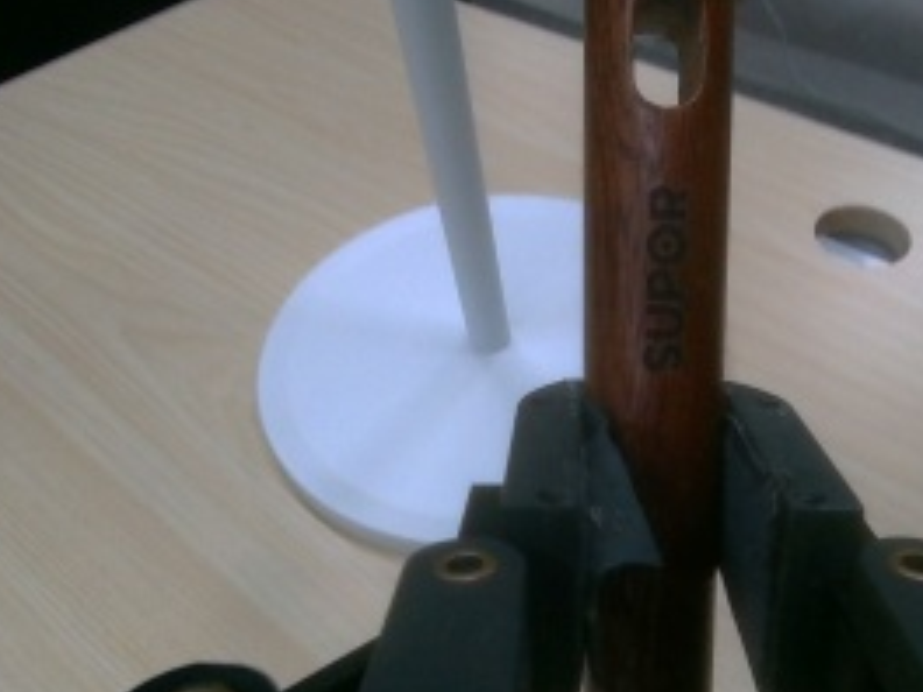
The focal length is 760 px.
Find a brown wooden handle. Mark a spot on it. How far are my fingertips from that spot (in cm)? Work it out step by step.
Where the fingertips would meet: pixel (635, 435), depth ≈ 11.2 cm
Brown wooden handle: pixel (655, 141), depth ≈ 9.0 cm
Ahead = object depth − fingertip depth = 9.0 − 11.2 = -2.2 cm
Right of the fingertips ≈ 0.1 cm
Down from the fingertips ≈ -3.6 cm
Straight-line distance = √(ahead² + right² + down²) = √((-2.2)² + 0.1² + (-3.6)²) = 4.2 cm
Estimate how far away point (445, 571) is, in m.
0.07
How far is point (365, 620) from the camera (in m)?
0.28
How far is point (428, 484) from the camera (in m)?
0.30
